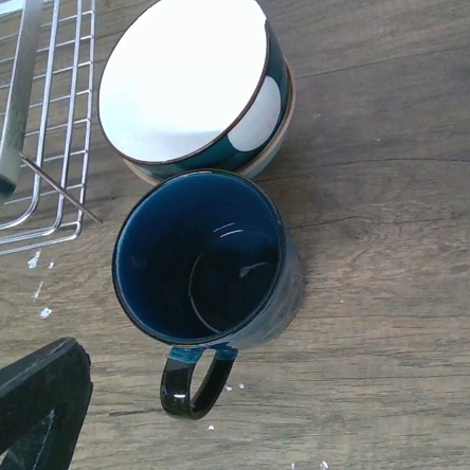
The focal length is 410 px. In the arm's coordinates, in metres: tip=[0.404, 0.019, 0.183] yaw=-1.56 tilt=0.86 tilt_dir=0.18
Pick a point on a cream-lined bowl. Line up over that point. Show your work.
Cream-lined bowl: at (188, 79)
Spot straight below the gripper: (336, 382)
Gap right in the image ~ -0.069 m
Gap up in the image ~ 0.160 m
Image right, in the arm's axes = (cos(yaw), sin(yaw)) = (cos(-1.56), sin(-1.56)) = (0.011, -1.000)
Image up, in the arm's axes = (-sin(yaw), cos(yaw)) = (1.000, 0.011)
Move = gap right * image right + gap up * image up = -0.069 * (0.011, -1.000) + 0.160 * (1.000, 0.011) = (0.159, 0.071) m
New position = tip + move = (0.404, 0.019) + (0.159, 0.071) = (0.563, 0.090) m
Length of the move = sqrt(0.159**2 + 0.071**2) = 0.174 m
Lined up before the move (within 0.02 m)? 0.174 >= 0.02, so no
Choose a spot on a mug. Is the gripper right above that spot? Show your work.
Mug: at (203, 258)
Spot straight below the gripper: (336, 382)
Gap right in the image ~ -0.084 m
Gap up in the image ~ 0.077 m
Image right, in the arm's axes = (cos(yaw), sin(yaw)) = (cos(-1.56), sin(-1.56)) = (0.011, -1.000)
Image up, in the arm's axes = (-sin(yaw), cos(yaw)) = (1.000, 0.011)
Move = gap right * image right + gap up * image up = -0.084 * (0.011, -1.000) + 0.077 * (1.000, 0.011) = (0.076, 0.085) m
New position = tip + move = (0.404, 0.019) + (0.076, 0.085) = (0.480, 0.104) m
Length of the move = sqrt(0.076**2 + 0.085**2) = 0.114 m
Lined up (within 0.02 m)? 0.114 >= 0.02, so no
